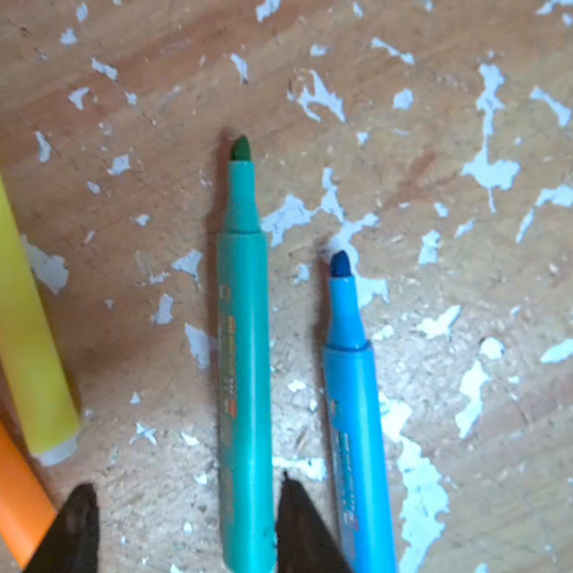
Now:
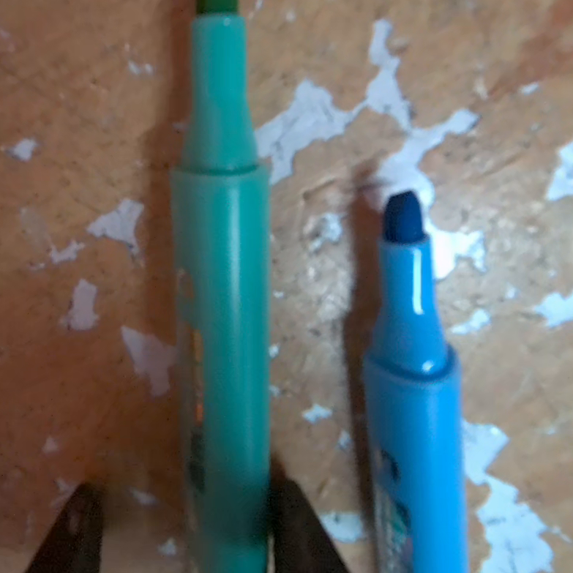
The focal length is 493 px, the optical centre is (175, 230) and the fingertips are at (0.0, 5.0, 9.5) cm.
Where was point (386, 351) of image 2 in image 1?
[333, 339]
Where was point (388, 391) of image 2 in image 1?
[334, 360]
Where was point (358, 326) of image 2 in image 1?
[319, 331]
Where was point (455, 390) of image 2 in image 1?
[373, 363]
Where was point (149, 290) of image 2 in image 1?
[202, 302]
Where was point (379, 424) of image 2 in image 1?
[331, 386]
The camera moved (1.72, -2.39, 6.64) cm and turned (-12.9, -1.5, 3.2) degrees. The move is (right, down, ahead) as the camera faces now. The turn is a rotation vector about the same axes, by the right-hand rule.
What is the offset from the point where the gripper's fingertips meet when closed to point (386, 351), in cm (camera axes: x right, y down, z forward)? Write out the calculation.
In image 1: (333, 339)
Lens distortion: small
Corrected for the turn = (333, 339) rotated by (12.9, 1.5, -3.2) degrees = (346, 218)
Disparity in y = 218 - 351 = -133 px
Pixels from centre = 218 - 230 = -12 px
Depth = (focal length * move down - pixels from centre * move ahead) / disparity = (493 * (-2.39) - (-12) * 6.64) / (-133) = (-1178.27 - (-79.68)) / (-133) = -1098.59 / (-133) = 8.3 cm
Right of the camera = (x - centre x) * depth / focal length = (386 - 175) * 8.3 / 493 = 3.6 cm
Down from the camera = (y - centre y) * depth / focal length = (351 - 230) * 8.3 / 493 = 2.0 cm
From the fingertips = (right, down, depth) - fingertips = (3.6, 2.0, 8.3) - (0.0, 5.0, 9.5) = (3.6, -3.0, -1.2) cm
Is that point where the fingertips would close? no
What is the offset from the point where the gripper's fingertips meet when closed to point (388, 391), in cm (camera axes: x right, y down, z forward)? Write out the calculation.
In image 1: (334, 360)
Lens distortion: small
Corrected for the turn = (334, 360) rotated by (12.9, 1.5, -3.2) degrees = (347, 238)
Disparity in y = 238 - 391 = -153 px
Pixels from centre = 238 - 230 = 8 px
Depth = (focal length * move down - pixels from centre * move ahead) / disparity = (493 * (-2.39) - 8 * 6.64) / (-153) = (-1178.27 - 53.12) / (-153) = -1231.39 / (-153) = 8.0 cm
Right of the camera = (x - centre x) * depth / focal length = (388 - 175) * 8.0 / 493 = 3.5 cm
Down from the camera = (y - centre y) * depth / focal length = (391 - 230) * 8.0 / 493 = 2.6 cm
From the fingertips = (right, down, depth) - fingertips = (3.5, 2.6, 8.0) - (0.0, 5.0, 9.5) = (3.5, -2.4, -1.5) cm
Is that point where the fingertips would close? no
